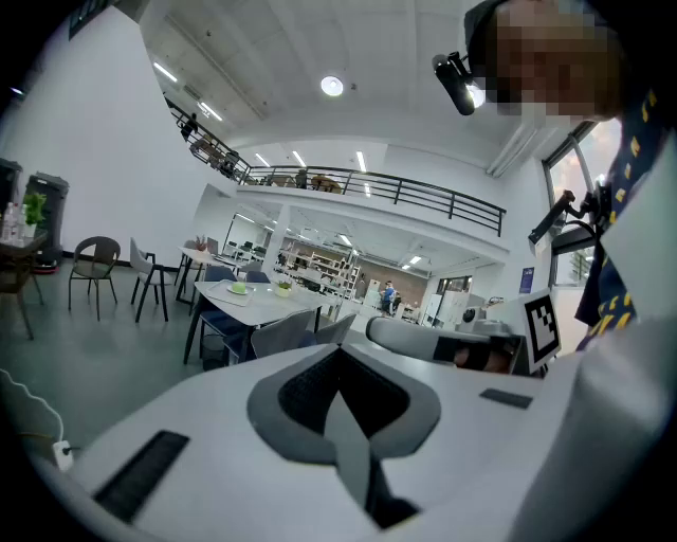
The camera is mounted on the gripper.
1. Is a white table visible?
yes
